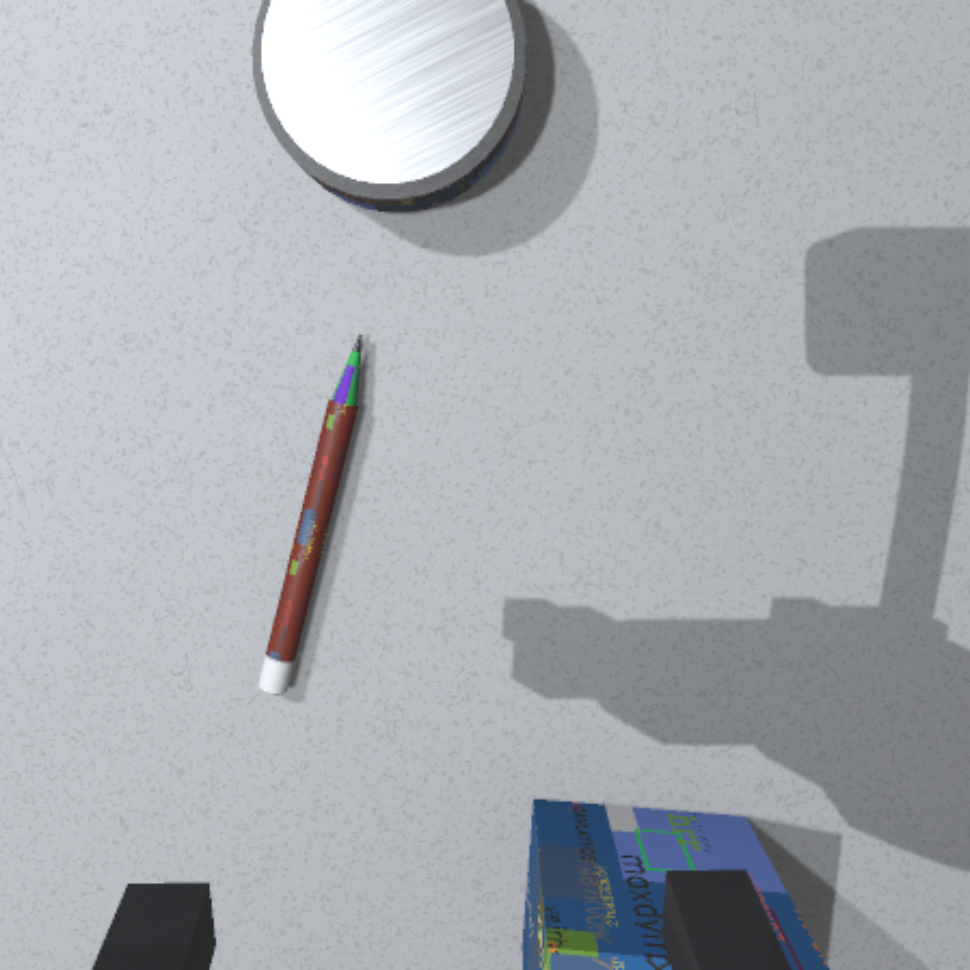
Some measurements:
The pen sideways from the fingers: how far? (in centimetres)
4.2 centimeters to the left
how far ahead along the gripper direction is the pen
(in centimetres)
17.3 centimeters
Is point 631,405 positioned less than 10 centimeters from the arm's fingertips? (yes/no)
no
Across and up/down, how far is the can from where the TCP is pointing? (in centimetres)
1.2 centimeters to the left / 14.4 centimeters up
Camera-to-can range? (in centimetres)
26.9 centimeters
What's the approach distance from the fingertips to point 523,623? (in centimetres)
17.1 centimeters
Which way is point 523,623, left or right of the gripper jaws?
right
